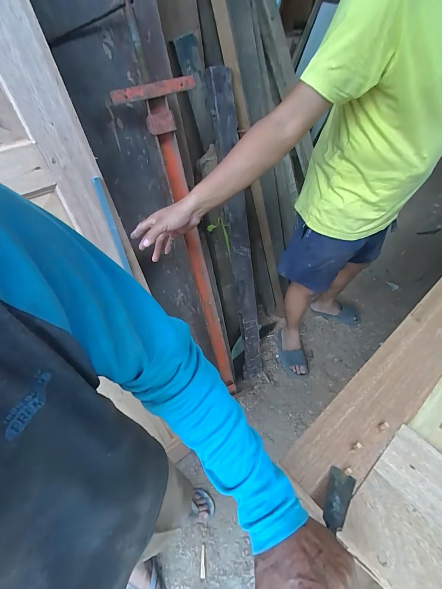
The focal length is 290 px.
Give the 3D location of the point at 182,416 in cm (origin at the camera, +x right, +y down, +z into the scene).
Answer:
(-4.5, 14.1, 33.3)

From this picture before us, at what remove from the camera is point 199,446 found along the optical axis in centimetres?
33.2

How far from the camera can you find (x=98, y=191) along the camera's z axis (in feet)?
2.150

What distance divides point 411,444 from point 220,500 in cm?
90.9

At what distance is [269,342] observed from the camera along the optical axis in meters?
1.540

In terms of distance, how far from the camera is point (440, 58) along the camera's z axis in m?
0.567

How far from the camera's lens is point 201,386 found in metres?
0.339

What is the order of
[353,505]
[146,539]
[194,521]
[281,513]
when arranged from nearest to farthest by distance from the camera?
[281,513]
[353,505]
[146,539]
[194,521]

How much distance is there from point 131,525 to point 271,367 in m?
1.100

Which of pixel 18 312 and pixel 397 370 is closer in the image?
pixel 18 312

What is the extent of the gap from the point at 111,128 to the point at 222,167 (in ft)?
1.094

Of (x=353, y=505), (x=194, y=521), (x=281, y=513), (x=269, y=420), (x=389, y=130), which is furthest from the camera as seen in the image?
(x=269, y=420)

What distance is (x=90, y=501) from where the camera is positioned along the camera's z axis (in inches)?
11.48

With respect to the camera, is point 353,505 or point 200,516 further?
point 200,516

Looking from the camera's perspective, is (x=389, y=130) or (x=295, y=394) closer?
(x=389, y=130)

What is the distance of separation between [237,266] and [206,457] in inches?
34.95

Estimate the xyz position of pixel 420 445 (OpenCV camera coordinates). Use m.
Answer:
(0.306, 0.232, 0.442)

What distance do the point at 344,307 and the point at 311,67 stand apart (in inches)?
53.79

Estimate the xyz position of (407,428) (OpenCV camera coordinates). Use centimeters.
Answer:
(29.5, 21.3, 45.6)

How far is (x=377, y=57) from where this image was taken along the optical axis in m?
0.565

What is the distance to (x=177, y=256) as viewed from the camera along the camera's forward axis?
37.08 inches

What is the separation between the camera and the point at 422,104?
0.643 metres

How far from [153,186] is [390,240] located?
195.5 cm
